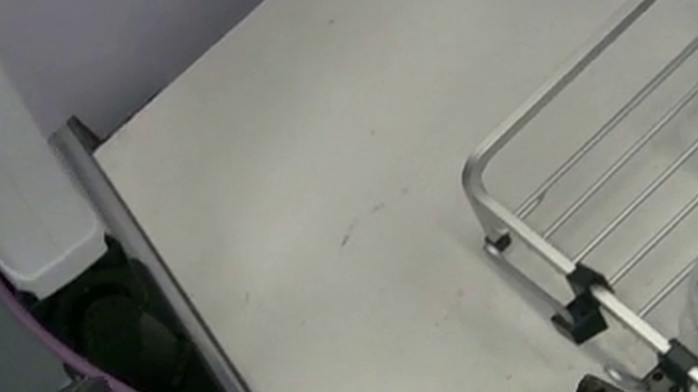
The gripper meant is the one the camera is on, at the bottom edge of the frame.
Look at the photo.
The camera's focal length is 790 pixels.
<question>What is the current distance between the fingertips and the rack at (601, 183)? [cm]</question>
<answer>Right now, the rack is 39.1 centimetres from the gripper tips.</answer>
